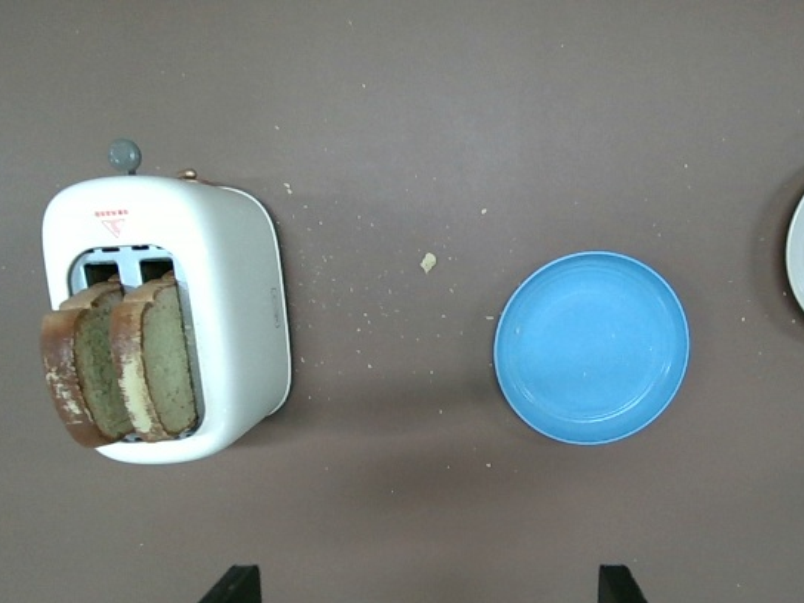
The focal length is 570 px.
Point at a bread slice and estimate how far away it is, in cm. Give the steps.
Location: (73, 343)
Edge pixels: (79, 293), (90, 446)
Size in the image = sqrt((90 - 79)**2 + (446 - 293)**2) = 153 px
Real size ~ 10.6 cm
Distance from the camera = focal length * real size / size in the image = 570 * 10.6 / 153 = 39.5 cm
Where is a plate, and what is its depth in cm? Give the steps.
Location: (591, 333)
Edge pixels: (521, 418), (661, 278)
Size in the image = sqrt((661 - 521)**2 + (418 - 278)**2) = 198 px
Real size ~ 19.9 cm
Distance from the camera = focal length * real size / size in the image = 570 * 19.9 / 198 = 57.3 cm
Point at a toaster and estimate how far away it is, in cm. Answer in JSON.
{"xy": [132, 228], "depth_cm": 41.4}
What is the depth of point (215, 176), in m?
0.561
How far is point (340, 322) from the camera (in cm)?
59.2
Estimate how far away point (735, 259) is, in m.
0.585
